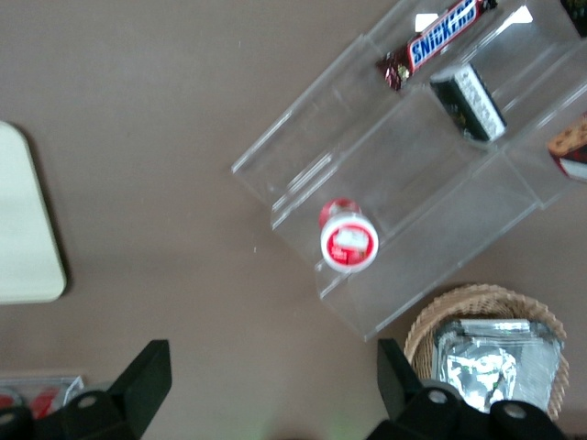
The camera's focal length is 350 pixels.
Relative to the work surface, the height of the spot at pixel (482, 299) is 4cm.
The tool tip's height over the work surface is 35cm.
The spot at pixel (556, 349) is 8cm above the work surface.
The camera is 49cm above the work surface.
